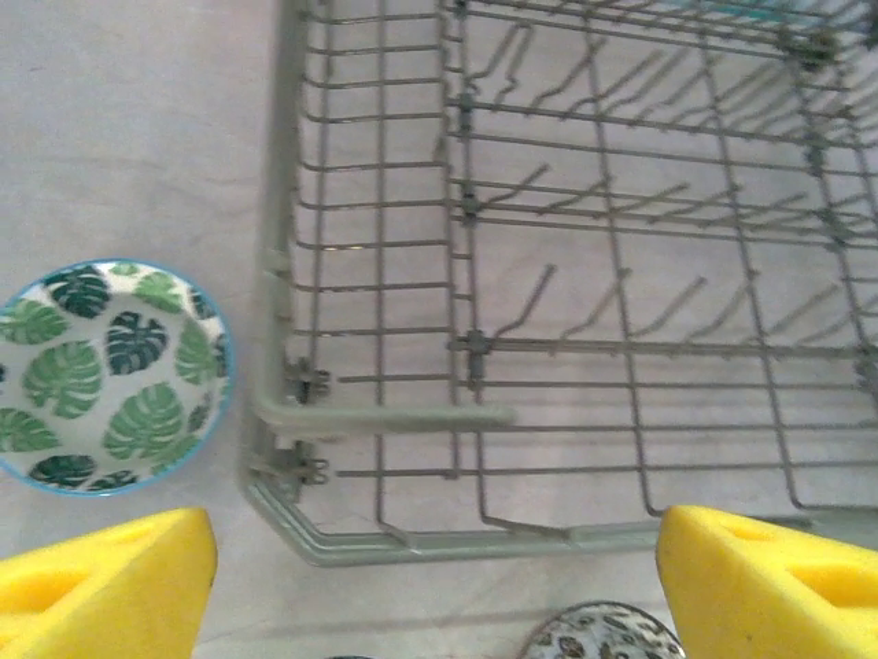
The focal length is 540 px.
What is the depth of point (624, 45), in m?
0.495
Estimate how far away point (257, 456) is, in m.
0.189
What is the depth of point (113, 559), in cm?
7.1
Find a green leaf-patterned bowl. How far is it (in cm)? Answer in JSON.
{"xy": [102, 378], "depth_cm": 31.0}
